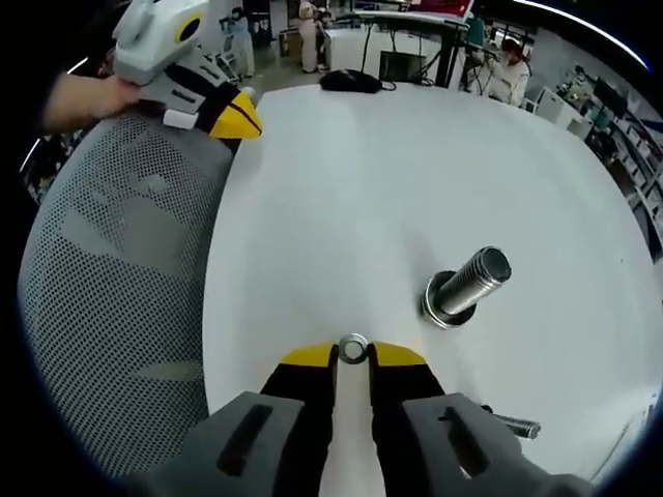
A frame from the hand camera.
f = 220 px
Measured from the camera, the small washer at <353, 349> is 12.0 cm away.
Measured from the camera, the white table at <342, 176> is 19.6 cm away.
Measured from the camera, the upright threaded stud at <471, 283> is 8.2 cm away.
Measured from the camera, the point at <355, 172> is 19.8 cm away.
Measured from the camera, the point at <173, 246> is 14.9 cm away.
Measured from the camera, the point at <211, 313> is 13.2 cm away.
